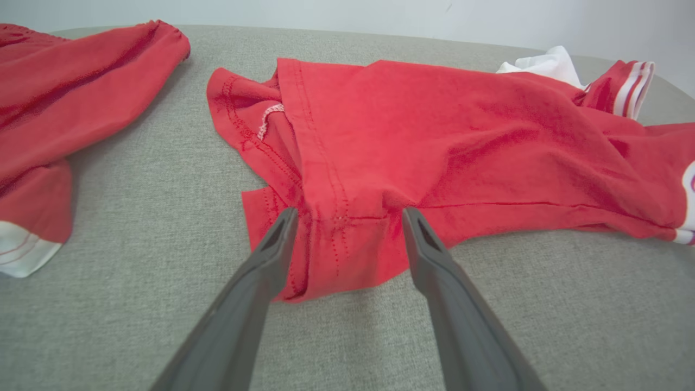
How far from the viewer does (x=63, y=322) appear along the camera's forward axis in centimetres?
11.1

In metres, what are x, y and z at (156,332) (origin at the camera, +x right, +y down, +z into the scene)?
(-0.084, 0.065, 0.114)

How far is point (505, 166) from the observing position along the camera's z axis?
0.170m

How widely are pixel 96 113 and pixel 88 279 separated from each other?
105 millimetres

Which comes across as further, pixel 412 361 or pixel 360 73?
pixel 360 73

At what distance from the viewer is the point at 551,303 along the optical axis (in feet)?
0.483

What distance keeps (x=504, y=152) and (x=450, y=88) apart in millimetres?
58

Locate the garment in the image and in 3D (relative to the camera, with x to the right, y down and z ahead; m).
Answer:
[65, 98], at (-0.177, -0.057, 0.159)

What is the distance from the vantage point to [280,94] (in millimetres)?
179

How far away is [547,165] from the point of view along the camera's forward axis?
0.559 feet

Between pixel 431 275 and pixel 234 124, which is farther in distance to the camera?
pixel 234 124

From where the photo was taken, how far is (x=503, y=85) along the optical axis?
7.20 inches

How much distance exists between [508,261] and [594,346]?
6.6 centimetres

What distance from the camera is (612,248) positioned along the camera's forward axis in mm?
172

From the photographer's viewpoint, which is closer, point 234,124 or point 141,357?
point 141,357

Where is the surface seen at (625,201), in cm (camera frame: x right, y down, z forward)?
(18.4, 0.9, 16.4)

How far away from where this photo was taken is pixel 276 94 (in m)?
0.182
